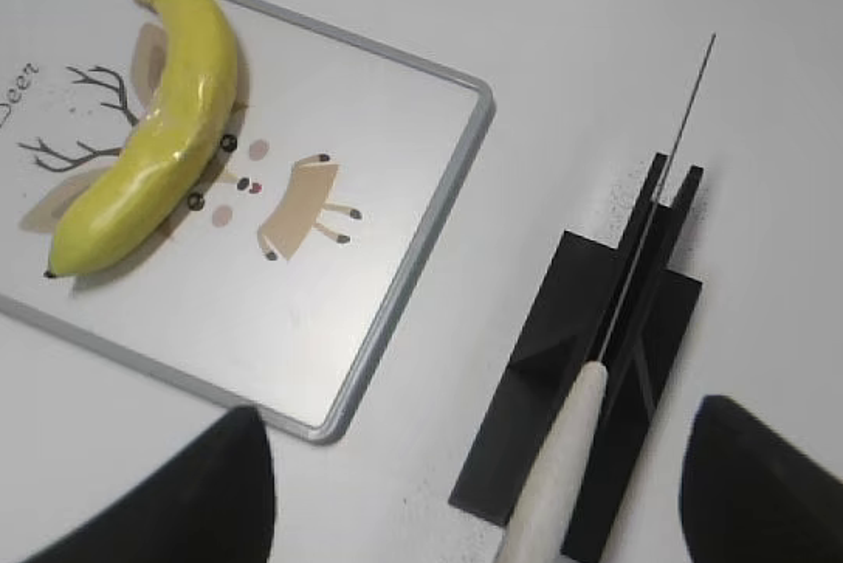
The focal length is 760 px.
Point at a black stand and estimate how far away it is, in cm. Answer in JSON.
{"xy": [637, 382], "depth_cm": 31.4}
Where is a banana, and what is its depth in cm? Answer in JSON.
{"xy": [166, 155], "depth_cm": 39.1}
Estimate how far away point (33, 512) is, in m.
0.38
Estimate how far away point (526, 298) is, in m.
0.40
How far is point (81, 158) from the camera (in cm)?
42.6
